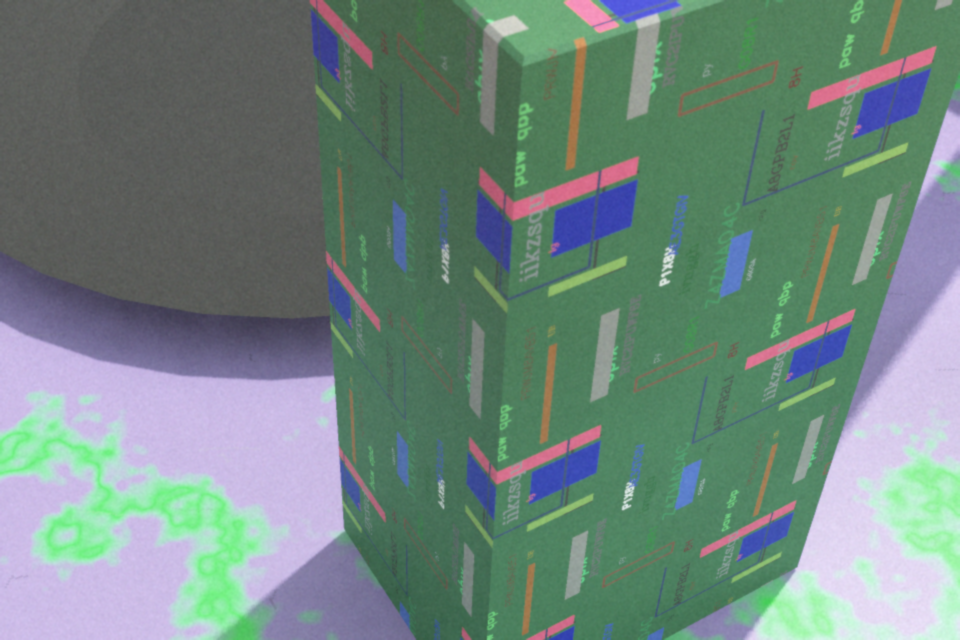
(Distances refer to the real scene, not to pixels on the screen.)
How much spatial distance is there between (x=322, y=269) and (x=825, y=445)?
151 millimetres

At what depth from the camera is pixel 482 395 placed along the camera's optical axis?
0.23m

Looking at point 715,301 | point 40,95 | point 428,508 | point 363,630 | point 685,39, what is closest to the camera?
point 685,39

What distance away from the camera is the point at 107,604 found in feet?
1.05

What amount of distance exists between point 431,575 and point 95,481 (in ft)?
0.34

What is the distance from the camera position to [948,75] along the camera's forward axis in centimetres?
23.1

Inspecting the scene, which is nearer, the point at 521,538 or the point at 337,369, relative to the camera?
the point at 521,538

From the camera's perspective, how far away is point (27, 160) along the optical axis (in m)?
0.42

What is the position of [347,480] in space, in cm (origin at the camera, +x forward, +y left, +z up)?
(31.8, 3.0, -3.7)

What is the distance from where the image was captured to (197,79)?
460 mm

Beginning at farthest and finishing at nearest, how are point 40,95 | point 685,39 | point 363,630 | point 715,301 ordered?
point 40,95
point 363,630
point 715,301
point 685,39

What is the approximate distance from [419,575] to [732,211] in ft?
0.38

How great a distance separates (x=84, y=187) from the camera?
41.0cm

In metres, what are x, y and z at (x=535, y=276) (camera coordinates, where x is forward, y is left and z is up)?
(0.206, -0.008, 0.006)

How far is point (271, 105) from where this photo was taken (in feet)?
1.48

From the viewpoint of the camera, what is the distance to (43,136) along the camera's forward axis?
42.9 cm

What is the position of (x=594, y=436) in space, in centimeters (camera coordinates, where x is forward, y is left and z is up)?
(24.4, -2.0, -2.0)

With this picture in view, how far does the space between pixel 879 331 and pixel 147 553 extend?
0.681ft

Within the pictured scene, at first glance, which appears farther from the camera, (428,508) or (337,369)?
(337,369)

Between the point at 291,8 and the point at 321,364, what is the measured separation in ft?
0.56

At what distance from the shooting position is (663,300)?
22.8 centimetres

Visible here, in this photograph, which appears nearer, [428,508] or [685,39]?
[685,39]

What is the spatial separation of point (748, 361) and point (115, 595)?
0.522 ft
